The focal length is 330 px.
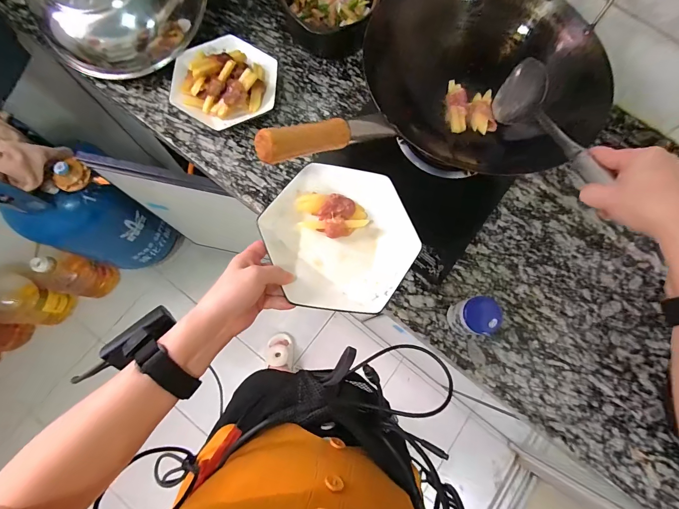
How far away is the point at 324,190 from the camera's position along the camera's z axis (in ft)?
1.477

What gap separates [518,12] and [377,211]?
43.5cm

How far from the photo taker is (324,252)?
43.7cm

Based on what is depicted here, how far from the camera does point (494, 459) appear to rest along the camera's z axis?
128.1 cm

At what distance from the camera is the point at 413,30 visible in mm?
547

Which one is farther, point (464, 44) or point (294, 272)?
point (464, 44)

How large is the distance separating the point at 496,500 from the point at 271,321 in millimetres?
1088

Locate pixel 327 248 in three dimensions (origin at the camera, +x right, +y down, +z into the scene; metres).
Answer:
(-0.016, -0.008, 0.438)

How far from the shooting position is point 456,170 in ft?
2.067

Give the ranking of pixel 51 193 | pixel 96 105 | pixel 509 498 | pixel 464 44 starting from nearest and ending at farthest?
pixel 464 44, pixel 51 193, pixel 96 105, pixel 509 498

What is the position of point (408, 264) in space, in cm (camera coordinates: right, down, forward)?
(9.0, 1.3, 42.8)

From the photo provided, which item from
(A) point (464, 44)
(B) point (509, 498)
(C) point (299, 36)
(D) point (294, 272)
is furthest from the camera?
(B) point (509, 498)

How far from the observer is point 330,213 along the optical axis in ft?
1.427

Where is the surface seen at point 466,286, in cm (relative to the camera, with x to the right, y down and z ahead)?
(22.7, 5.8, 58.4)

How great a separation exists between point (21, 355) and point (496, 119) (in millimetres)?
1714

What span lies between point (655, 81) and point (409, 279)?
1.769 ft

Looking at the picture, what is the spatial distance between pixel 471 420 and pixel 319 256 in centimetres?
121.9

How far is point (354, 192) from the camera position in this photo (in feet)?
1.489

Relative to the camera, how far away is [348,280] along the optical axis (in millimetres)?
425

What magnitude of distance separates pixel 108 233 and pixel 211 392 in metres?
0.705

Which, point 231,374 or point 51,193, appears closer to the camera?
point 51,193

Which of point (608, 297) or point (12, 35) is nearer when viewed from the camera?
point (608, 297)

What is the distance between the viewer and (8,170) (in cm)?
72.7
